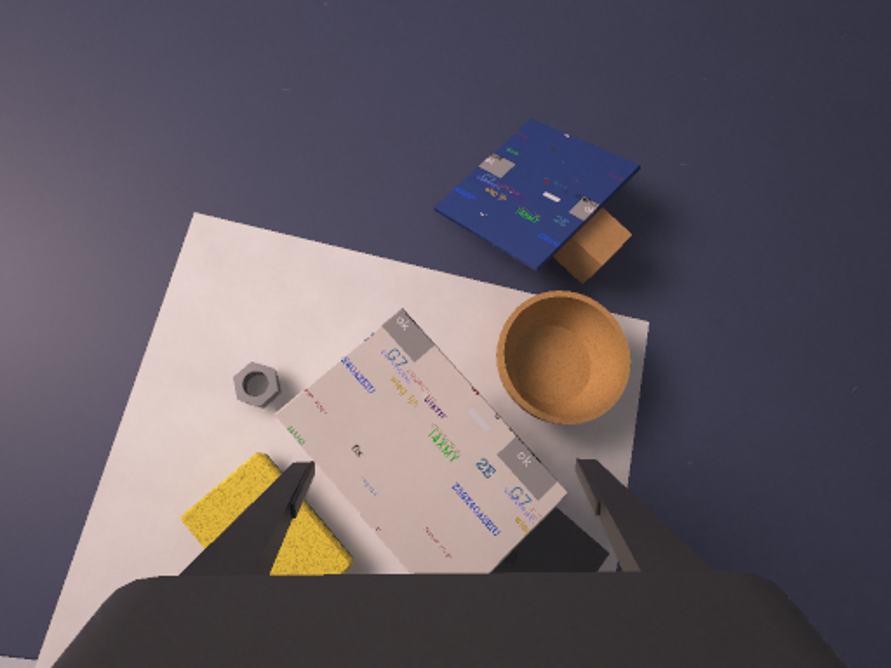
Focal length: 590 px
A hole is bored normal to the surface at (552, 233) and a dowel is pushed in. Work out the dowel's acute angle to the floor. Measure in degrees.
63 deg
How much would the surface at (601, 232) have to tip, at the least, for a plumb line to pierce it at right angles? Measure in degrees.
0 deg
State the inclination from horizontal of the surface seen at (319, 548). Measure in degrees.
0 deg
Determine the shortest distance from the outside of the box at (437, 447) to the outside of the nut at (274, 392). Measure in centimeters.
4.9 centimetres
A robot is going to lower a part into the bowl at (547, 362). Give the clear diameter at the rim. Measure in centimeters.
10.0 centimetres
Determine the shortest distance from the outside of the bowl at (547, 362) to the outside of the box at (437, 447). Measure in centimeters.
5.4 centimetres
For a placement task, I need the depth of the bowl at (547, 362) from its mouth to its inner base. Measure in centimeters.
3.6 centimetres
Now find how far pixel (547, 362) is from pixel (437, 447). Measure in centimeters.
25.0 centimetres
